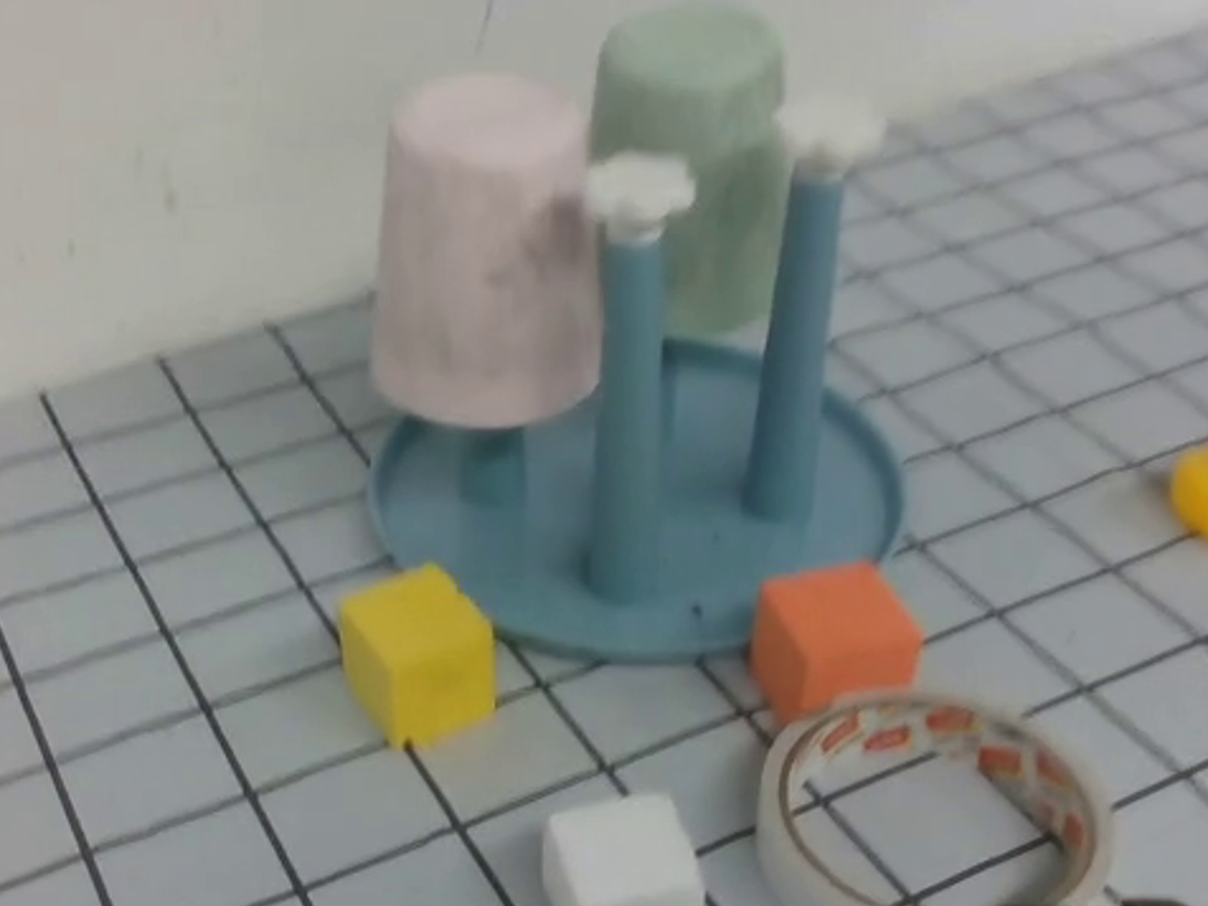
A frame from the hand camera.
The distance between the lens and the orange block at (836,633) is 17.5 inches.
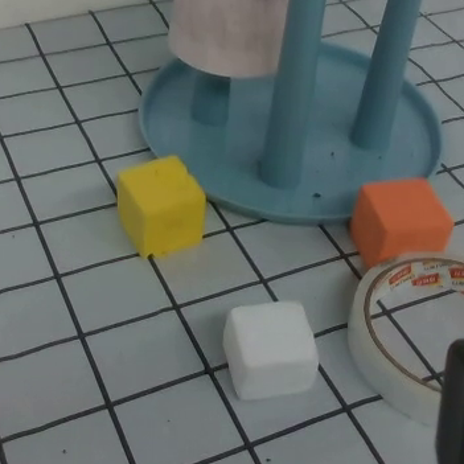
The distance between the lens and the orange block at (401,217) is 15.8 inches.
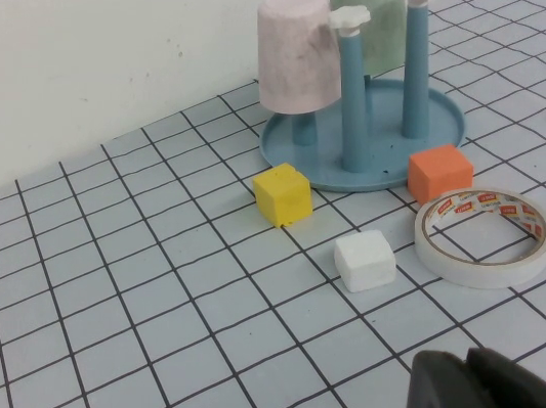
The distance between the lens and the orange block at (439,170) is 18.9 inches.
